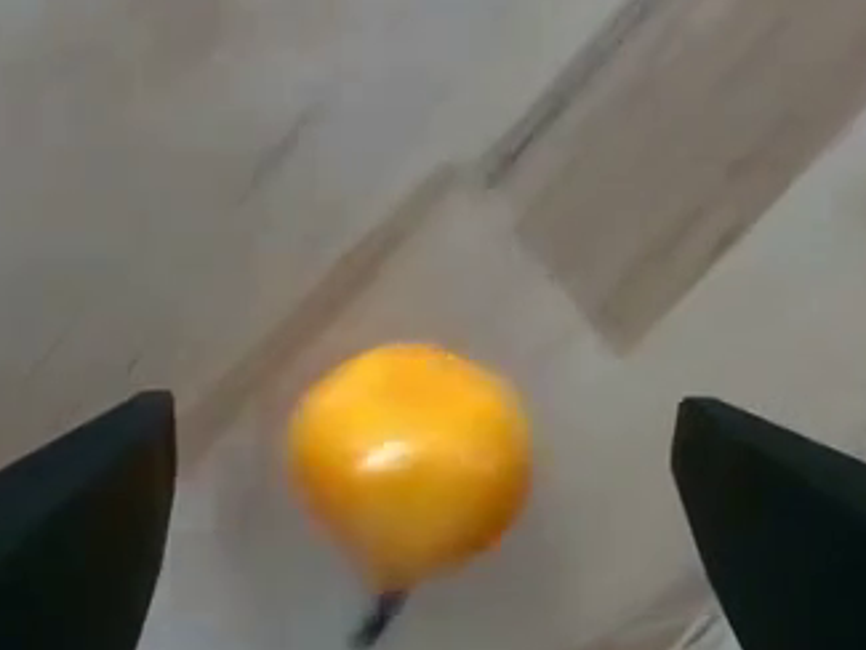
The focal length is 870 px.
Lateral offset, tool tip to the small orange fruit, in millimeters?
left by 3 mm

